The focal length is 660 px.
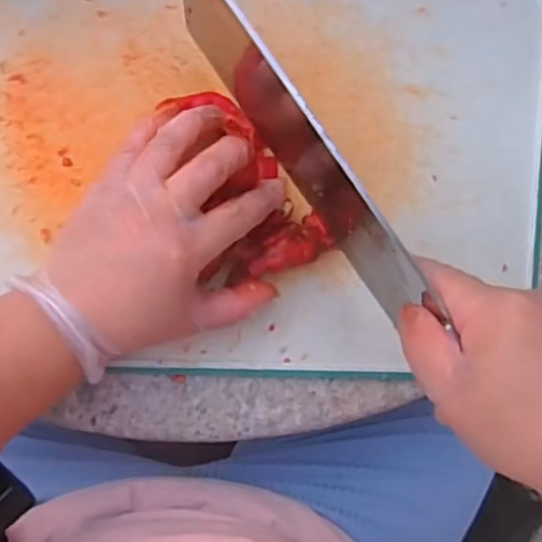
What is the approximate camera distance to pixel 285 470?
0.516 m

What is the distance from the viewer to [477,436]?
27.8 cm

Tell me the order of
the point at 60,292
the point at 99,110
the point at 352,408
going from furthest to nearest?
the point at 352,408, the point at 99,110, the point at 60,292

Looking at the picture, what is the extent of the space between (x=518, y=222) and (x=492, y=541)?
0.614 m

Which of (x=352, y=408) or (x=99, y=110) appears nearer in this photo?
(x=99, y=110)

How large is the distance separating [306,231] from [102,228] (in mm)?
125

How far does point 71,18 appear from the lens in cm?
38.9

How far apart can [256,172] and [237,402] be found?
145mm

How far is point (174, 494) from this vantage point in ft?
1.467

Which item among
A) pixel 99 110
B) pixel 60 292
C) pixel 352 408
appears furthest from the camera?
pixel 352 408

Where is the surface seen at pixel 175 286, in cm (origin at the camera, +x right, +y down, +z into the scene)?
(-4.9, 0.8, 33.4)

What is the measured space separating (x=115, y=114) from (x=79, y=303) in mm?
124

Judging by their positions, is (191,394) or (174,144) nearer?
(174,144)

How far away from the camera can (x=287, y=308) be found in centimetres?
41.8

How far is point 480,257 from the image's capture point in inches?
17.67

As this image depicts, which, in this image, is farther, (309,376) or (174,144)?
(309,376)

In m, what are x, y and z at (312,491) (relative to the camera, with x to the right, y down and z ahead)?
(0.032, 0.173, 0.506)

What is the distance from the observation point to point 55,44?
0.388m

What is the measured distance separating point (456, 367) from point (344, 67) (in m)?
0.224

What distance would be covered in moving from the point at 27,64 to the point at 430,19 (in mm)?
250

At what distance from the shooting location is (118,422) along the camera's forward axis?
40.2cm

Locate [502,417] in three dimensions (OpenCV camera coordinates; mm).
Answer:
(94, 60, 267)

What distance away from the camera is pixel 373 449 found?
0.521 m
